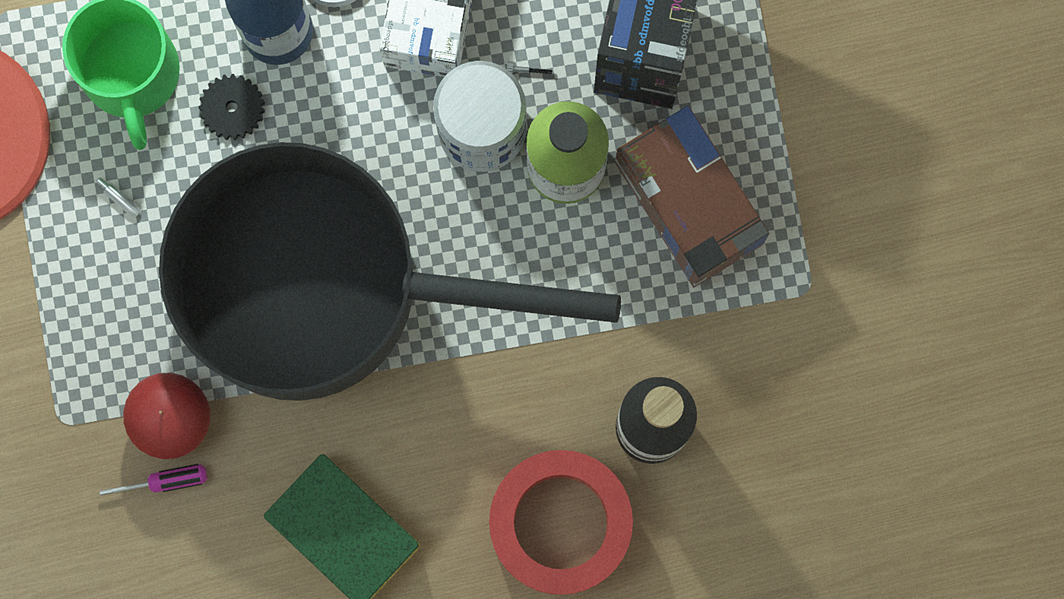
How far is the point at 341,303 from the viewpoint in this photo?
2.508 m

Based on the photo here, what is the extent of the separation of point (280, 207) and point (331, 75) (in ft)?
0.390

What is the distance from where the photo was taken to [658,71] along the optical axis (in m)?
2.381

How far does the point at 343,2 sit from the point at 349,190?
0.515 feet

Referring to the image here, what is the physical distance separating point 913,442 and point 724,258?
0.227 metres

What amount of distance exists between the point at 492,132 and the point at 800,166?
278 millimetres

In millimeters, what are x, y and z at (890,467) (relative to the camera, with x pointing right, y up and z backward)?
(295, -138, -2497)

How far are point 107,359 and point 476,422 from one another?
309 mm

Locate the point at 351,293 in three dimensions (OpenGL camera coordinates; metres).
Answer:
(-0.149, 0.005, -2.509)

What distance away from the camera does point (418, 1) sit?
2461 mm

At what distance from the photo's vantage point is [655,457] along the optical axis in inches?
95.11

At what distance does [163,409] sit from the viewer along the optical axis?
7.996 feet

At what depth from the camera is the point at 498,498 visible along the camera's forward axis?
2447 mm

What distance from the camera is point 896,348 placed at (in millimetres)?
2508

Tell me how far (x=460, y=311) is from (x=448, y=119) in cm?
17.9

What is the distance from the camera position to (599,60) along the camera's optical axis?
7.832 feet

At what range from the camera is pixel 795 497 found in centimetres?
249.5

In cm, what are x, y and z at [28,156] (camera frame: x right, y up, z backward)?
(-41.6, 11.8, -250.8)
